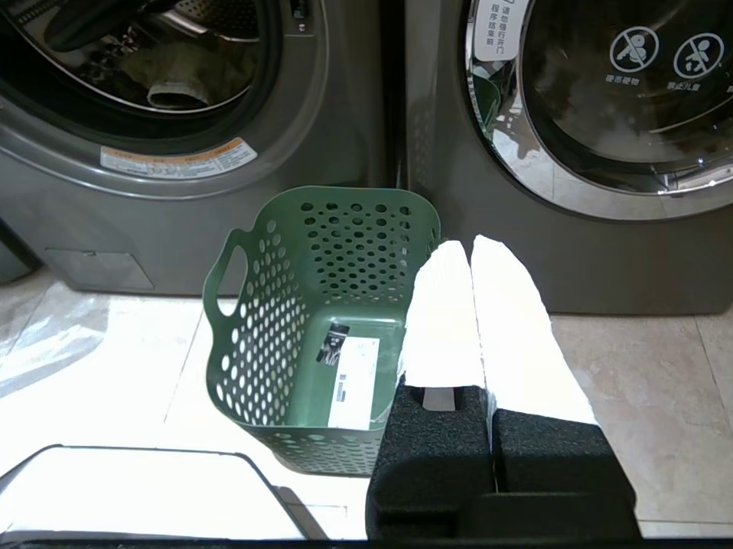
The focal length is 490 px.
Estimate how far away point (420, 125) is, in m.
0.69
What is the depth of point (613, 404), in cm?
90.0
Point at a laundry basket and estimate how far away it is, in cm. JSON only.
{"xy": [303, 319], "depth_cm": 93.7}
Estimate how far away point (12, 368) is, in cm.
90.4
